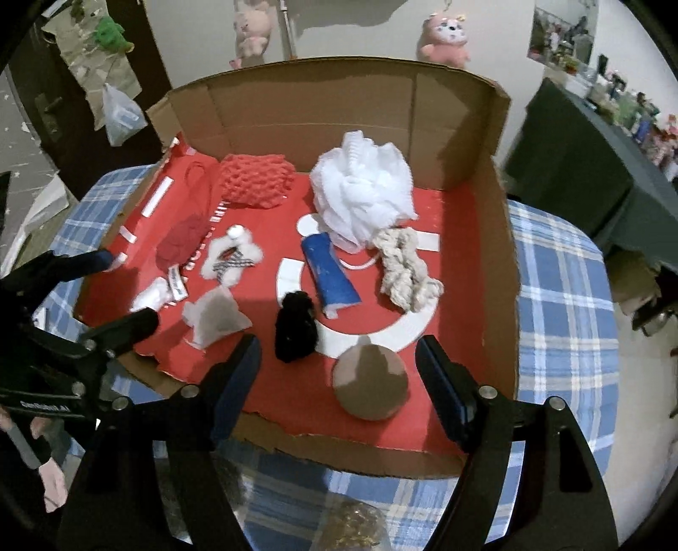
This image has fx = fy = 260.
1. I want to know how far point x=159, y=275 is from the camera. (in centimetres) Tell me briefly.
Approximately 23.6 cm.
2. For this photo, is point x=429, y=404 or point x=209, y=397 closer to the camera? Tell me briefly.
Point x=209, y=397.
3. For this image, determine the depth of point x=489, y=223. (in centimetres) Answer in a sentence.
The camera is 17.7 cm from point x=489, y=223.
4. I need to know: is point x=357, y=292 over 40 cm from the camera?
no
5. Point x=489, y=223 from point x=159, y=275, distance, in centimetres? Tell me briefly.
~31.9 cm
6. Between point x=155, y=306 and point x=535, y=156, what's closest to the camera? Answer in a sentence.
That's point x=155, y=306.
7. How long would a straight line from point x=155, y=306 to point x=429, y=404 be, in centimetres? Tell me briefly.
25.2 cm or so.
